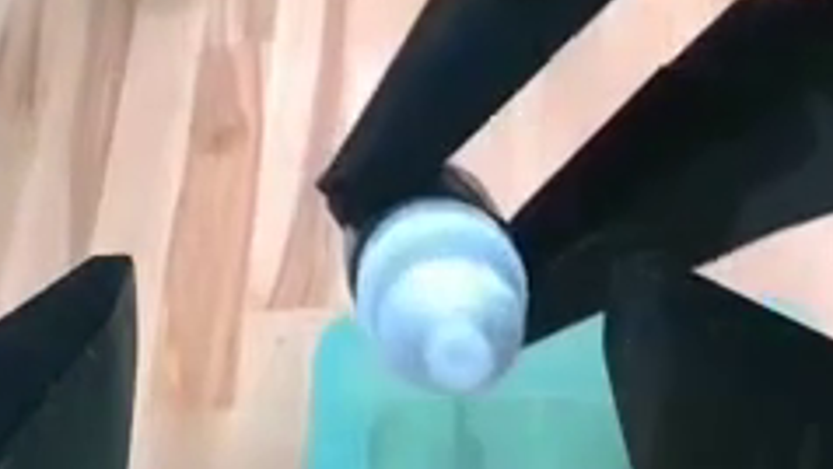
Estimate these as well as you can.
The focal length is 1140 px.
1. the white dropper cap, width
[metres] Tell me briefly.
Maybe 0.017 m.
